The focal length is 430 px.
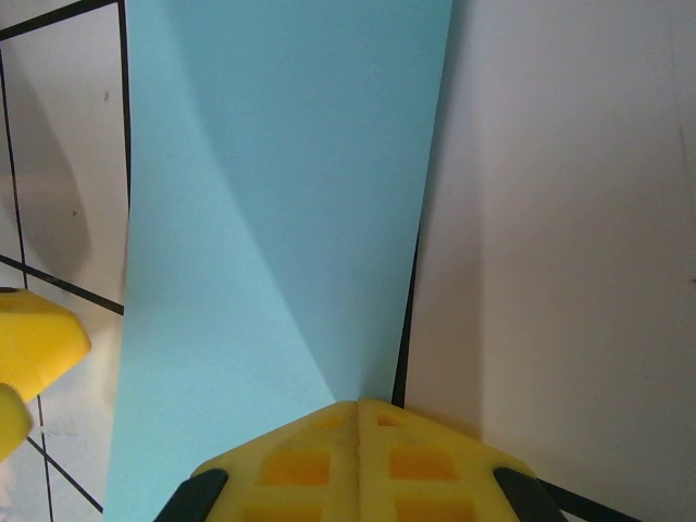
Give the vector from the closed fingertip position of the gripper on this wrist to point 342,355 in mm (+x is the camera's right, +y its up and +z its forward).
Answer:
(-3, 14, 3)

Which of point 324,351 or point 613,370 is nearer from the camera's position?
point 613,370

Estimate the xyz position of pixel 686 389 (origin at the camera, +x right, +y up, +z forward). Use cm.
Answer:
(4.8, -1.8, 6.0)

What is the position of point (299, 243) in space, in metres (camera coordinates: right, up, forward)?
(-0.011, 0.005, 0.098)

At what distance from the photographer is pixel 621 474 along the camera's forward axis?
0.067 metres

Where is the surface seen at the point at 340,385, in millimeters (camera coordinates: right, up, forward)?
(-2, -27, 97)

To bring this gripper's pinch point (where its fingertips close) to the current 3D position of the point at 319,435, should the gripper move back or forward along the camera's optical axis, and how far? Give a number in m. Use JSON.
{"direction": "back", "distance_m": 0.018}

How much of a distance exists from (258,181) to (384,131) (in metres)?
0.036

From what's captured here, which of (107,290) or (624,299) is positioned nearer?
(624,299)

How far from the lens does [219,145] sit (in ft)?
0.359

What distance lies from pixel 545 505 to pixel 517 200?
0.145 ft

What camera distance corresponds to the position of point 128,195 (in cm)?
13.8

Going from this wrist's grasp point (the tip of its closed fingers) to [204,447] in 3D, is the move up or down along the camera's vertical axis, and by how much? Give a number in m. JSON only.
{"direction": "down", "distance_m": 0.022}

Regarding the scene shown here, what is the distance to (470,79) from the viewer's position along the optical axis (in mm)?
71

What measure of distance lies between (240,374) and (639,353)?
92 mm

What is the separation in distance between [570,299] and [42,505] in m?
0.294

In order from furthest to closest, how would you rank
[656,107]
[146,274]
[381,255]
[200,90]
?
1. [146,274]
2. [200,90]
3. [381,255]
4. [656,107]

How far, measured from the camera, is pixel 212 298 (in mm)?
120

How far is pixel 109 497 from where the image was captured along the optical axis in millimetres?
176

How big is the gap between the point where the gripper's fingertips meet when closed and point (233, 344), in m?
0.043

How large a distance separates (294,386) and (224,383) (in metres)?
0.027

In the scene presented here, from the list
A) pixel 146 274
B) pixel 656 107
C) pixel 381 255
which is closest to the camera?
pixel 656 107

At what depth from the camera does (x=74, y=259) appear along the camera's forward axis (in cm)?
16.8

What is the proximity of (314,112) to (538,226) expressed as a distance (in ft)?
0.167

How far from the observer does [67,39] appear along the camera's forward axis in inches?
5.75

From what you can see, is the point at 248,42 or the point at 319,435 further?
the point at 248,42

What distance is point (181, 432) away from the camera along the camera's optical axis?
138 mm
